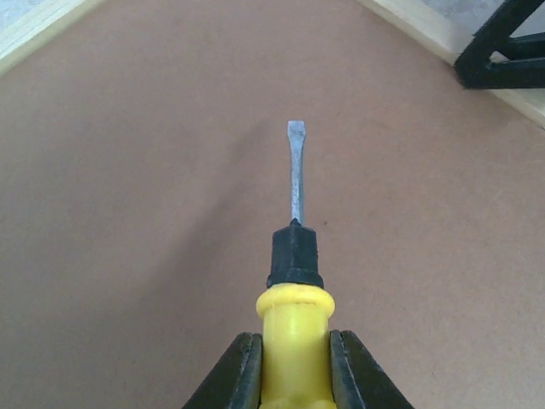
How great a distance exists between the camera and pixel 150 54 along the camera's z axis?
0.207m

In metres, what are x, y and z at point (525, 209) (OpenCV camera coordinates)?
(0.108, 0.002, 0.161)

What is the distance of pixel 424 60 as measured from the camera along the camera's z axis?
7.79 inches

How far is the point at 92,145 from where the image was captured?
0.187m

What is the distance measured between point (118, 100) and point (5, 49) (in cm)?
7.6

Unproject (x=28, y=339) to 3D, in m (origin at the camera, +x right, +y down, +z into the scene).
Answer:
(-0.096, 0.053, 0.156)

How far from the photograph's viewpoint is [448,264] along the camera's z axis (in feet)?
0.508

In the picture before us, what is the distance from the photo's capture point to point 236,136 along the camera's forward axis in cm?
18.3

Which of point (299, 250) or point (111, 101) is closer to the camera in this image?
point (299, 250)

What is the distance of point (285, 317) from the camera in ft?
0.282

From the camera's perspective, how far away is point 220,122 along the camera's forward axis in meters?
0.186

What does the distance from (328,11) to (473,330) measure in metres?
0.173

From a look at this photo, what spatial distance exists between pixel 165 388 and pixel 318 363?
9.1 centimetres

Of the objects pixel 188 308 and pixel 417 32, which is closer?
pixel 188 308

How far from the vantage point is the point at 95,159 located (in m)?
0.183

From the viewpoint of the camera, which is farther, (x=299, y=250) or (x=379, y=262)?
(x=379, y=262)

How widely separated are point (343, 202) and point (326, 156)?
24mm

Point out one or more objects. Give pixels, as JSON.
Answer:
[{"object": "blade", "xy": [295, 170]}]
